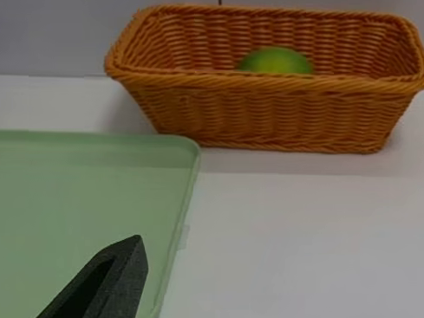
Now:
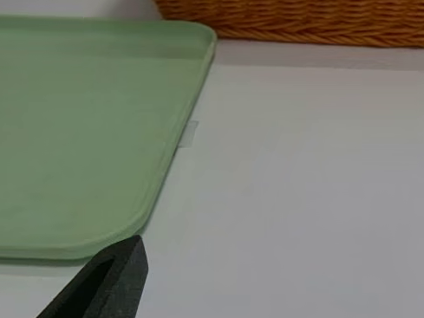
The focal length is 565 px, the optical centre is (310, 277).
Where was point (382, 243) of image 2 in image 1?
out of view
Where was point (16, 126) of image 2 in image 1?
[47, 234]
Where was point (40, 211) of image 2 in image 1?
hidden
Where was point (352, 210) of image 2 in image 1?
[311, 301]
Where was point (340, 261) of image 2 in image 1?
out of view
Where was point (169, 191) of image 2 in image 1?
[173, 288]
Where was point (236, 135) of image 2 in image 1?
[220, 238]
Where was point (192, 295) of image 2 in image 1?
out of view
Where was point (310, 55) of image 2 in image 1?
[276, 161]
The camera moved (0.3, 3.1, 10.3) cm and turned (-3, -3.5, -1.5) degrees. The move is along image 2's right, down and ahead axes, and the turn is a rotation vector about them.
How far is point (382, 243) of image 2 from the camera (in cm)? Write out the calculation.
Match in image 1: out of view, so can't triangulate
Estimated depth ~ 27.7 cm
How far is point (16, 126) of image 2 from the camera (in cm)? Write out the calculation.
Match in image 1: (47, 234)
Lens distortion: small
With the camera's turn undone = (47, 234) rotated by (3, 3.5, 1.5) degrees = (88, 199)
Parallax in y = 199 - 126 = 73 px
Pixels from centre = 199 - 277 = -78 px
Depth = (focal length * move down - pixels from centre * move ahead) / parallax = (565 * 3.1 - (-78) * 10.3) / 73 = (1751.5 - (-803.4)) / 73 = 2554.9 / 73 = 35.0 cm
